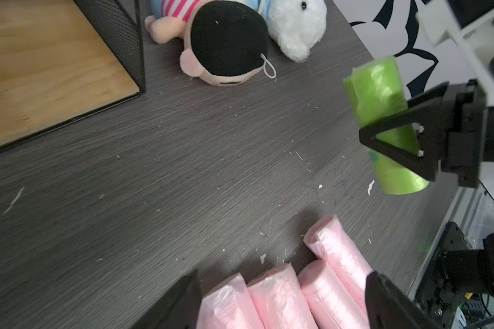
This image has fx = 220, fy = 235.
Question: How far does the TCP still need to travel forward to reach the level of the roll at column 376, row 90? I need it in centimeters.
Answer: 16.2 cm.

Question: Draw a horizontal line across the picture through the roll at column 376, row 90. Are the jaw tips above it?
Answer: No.

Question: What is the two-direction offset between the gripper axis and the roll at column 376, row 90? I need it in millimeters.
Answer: 95 mm right, then 47 mm up.

